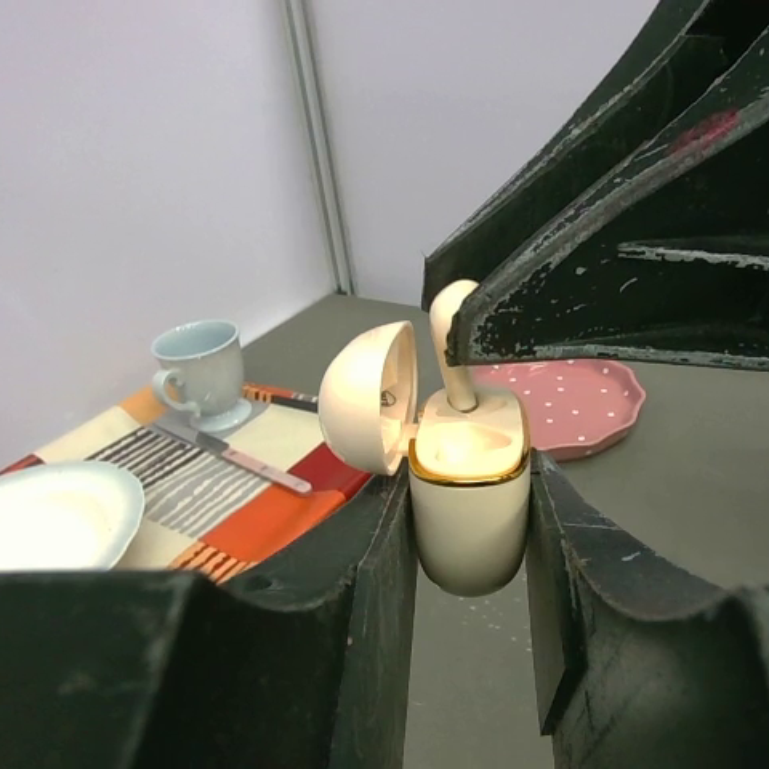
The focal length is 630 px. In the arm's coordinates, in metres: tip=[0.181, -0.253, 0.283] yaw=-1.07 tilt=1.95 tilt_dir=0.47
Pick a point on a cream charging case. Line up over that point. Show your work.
Cream charging case: at (468, 457)
Going straight down, the gripper lands at: (471, 465)
Offset right in the image ≈ 0.003 m
Offset up in the image ≈ -0.029 m
Image right, in the arm's axes = (cos(yaw), sin(yaw)) = (cos(-1.07), sin(-1.07)) = (0.480, -0.877)
Image up, in the arm's axes = (-sin(yaw), cos(yaw)) = (0.877, 0.480)
Move = offset right * image right + offset up * image up = 0.003 * (0.480, -0.877) + (-0.029) * (0.877, 0.480) = (-0.024, -0.017) m
Target = tip + move = (0.181, -0.253) + (-0.024, -0.017) = (0.157, -0.270) m
Length of the move = sqrt((-0.024)^2 + (-0.017)^2) = 0.029 m
Lined up already (within 0.02 m)? 0.029 >= 0.02, so no
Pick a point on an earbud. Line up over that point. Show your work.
Earbud: at (462, 393)
Going straight down, the gripper lands at: (471, 465)
Offset right in the image ≈ 0.001 m
Offset up in the image ≈ -0.009 m, ignoring height (the point only appears above the landing spot because of the viewpoint)
Image right, in the arm's axes = (cos(yaw), sin(yaw)) = (cos(-1.07), sin(-1.07)) = (0.480, -0.877)
Image up, in the arm's axes = (-sin(yaw), cos(yaw)) = (0.877, 0.480)
Move = offset right * image right + offset up * image up = 0.001 * (0.480, -0.877) + (-0.009) * (0.877, 0.480) = (-0.007, -0.005) m
Target = tip + move = (0.181, -0.253) + (-0.007, -0.005) = (0.174, -0.258) m
Length of the move = sqrt((-0.007)^2 + (-0.005)^2) = 0.009 m
Lined up already (within 0.02 m)? 0.009 < 0.02, so yes
